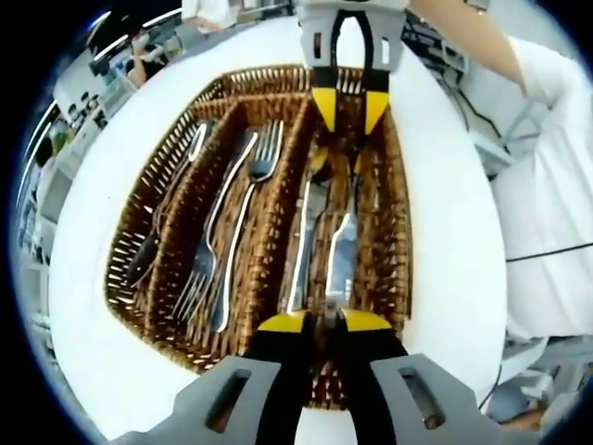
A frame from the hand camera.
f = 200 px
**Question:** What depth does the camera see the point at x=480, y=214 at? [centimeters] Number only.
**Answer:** 17.2

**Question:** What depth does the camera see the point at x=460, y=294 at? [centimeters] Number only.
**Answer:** 14.1

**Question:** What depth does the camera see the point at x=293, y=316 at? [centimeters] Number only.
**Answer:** 10.0

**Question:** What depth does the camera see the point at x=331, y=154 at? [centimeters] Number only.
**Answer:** 19.0

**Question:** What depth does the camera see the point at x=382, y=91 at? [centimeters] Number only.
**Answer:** 13.6

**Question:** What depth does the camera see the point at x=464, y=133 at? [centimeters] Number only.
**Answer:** 22.6

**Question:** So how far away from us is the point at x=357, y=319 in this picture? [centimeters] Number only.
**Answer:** 9.6

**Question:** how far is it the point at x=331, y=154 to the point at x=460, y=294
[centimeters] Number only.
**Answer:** 19.0

